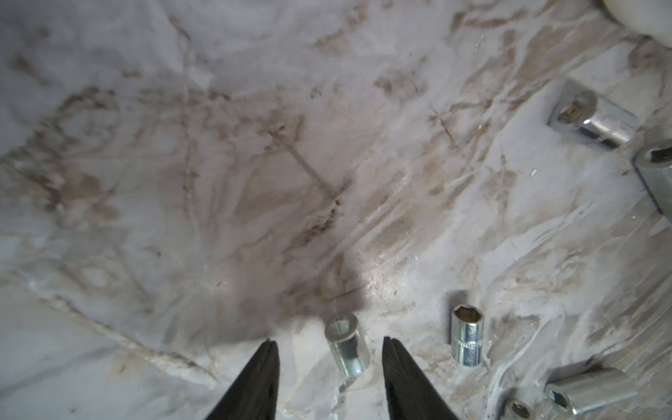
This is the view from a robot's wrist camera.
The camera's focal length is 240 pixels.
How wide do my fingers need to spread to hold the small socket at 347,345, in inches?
Approx. 0.5 inches.
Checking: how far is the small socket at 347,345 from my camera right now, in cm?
Approx. 9.7 centimetres.
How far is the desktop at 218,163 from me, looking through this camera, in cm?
Approx. 8.1 centimetres.
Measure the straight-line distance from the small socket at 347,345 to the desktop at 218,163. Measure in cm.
Approx. 8.3 centimetres.
